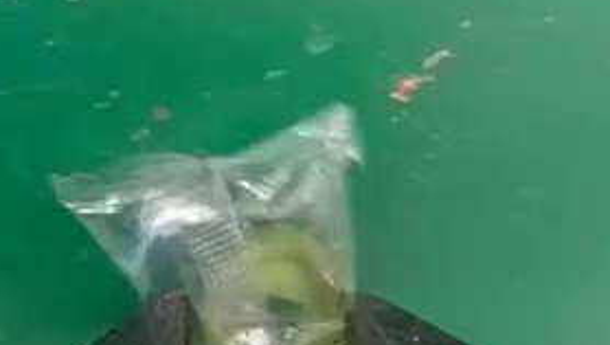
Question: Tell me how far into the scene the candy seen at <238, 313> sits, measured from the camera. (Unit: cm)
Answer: approx. 10.4 cm

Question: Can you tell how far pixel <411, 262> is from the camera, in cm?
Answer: approx. 11.9 cm

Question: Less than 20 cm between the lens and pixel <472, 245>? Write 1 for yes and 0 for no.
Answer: 1

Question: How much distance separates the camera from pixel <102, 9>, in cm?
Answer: approx. 8.7 cm

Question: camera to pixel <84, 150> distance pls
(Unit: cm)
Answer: approx. 9.3 cm

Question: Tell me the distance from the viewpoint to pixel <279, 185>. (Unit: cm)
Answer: approx. 10.3 cm

